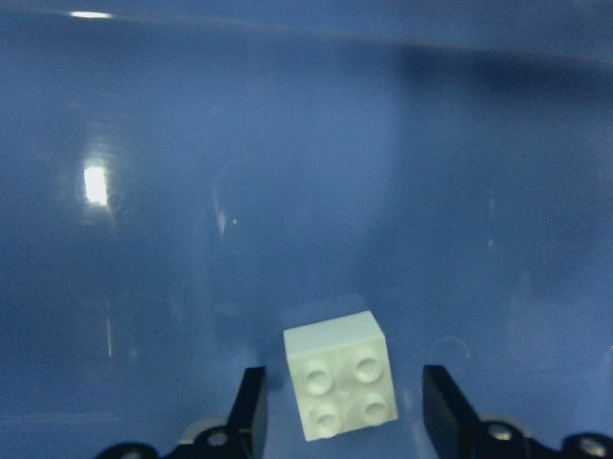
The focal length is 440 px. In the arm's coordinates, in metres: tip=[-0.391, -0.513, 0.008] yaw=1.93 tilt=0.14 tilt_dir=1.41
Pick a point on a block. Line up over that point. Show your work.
Block: pixel (337, 356)
Spot straight below the gripper: (343, 390)
Gap right in the image: about -0.004 m
Gap up in the image: about 0.018 m
Image right, in the arm's axes = (cos(yaw), sin(yaw)) = (cos(1.93), sin(1.93)) = (-0.352, 0.936)
Image up, in the arm's axes = (-sin(yaw), cos(yaw)) = (-0.936, -0.352)
Move = gap right * image right + gap up * image up = -0.004 * (-0.352, 0.936) + 0.018 * (-0.936, -0.352) = (-0.015, -0.010) m
New position = tip + move = (-0.391, -0.513) + (-0.015, -0.010) = (-0.406, -0.523) m
Distance to move = sqrt((-0.015)^2 + (-0.010)^2) = 0.018 m
Already lined up (within 0.02 m)? 0.018 < 0.02, so yes
